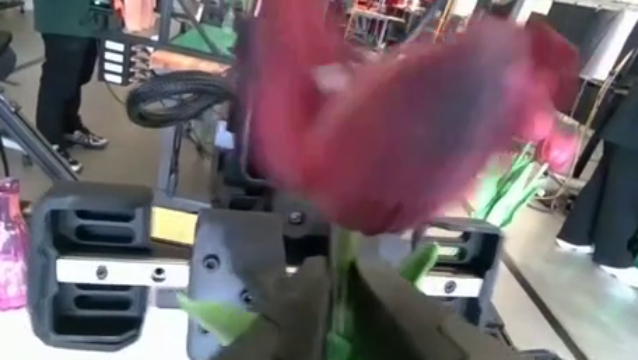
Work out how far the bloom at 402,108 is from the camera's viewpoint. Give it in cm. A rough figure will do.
approximately 9 centimeters

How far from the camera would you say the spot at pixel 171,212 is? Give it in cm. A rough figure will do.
approximately 74 centimeters

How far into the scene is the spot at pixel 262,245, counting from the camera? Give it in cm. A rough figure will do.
approximately 16 centimeters

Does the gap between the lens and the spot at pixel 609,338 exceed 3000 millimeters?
no

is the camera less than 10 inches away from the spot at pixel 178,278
yes

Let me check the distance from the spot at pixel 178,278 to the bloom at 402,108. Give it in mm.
approximately 120 millimeters

